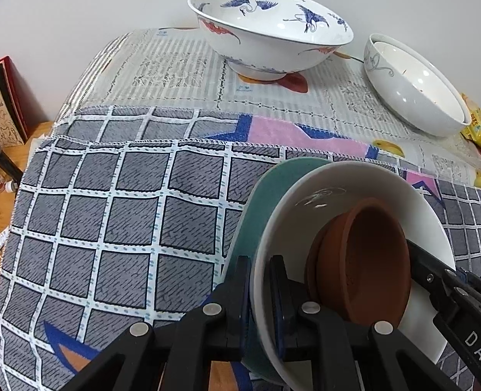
is the spot at (119, 248) nearer to camera compared to the spot at (323, 8)
Write 1 for yes and 0 for no. 1
the depth at the grid-patterned cloth near (110, 223)? No need to be exact. Tell me briefly. Somewhere near 14 cm.
Is it more than 3 cm from the camera to the spot at (222, 316)? Write 1 for yes and 0 for no. 1
How far away does the spot at (380, 171) sit from the point where this was shot? No need to be exact. Tell me briefly. 11 cm.
what depth is the spot at (438, 264) at
No need to be exact. Tell me briefly. Depth: 9 cm.
What's the distance to the spot at (59, 195) from the camera position? No need to be exact. Tell me briefly. Maybe 15 cm.
